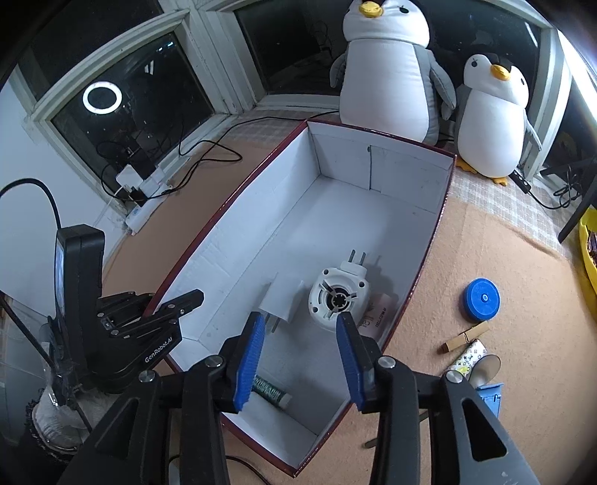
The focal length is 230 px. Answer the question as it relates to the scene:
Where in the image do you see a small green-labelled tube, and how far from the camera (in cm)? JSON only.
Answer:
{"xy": [269, 393], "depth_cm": 20.8}

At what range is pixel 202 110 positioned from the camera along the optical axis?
0.508m

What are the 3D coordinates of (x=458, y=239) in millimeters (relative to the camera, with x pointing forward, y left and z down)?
(247, -204, -25)

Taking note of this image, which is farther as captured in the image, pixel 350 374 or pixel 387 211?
pixel 387 211

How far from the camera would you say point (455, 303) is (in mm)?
215

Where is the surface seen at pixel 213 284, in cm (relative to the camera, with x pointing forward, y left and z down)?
(25.4, 10.0, 3.0)

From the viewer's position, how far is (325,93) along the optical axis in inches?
17.67

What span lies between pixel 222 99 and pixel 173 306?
1.922ft

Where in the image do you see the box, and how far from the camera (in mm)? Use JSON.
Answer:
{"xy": [403, 164], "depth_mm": 238}

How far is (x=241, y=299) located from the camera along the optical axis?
0.910 ft

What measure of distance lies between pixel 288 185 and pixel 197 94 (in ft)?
1.558

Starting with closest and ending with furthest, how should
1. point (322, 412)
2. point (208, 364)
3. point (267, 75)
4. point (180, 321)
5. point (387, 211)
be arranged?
point (208, 364)
point (322, 412)
point (180, 321)
point (387, 211)
point (267, 75)

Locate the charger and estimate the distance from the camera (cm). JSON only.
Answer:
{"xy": [278, 302], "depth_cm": 24.0}

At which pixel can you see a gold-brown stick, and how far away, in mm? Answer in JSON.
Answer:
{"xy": [465, 338], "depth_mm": 185}

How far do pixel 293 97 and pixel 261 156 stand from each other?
238mm

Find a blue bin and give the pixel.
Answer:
(491, 397)

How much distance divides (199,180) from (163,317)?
350 millimetres

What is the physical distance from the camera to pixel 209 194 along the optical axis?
39.3 centimetres

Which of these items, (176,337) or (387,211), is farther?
(387,211)

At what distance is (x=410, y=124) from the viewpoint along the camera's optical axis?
0.275 metres

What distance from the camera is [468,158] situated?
0.274 m

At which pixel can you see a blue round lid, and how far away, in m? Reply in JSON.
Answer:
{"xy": [482, 299], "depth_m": 0.195}

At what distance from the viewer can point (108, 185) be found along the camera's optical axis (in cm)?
34.6
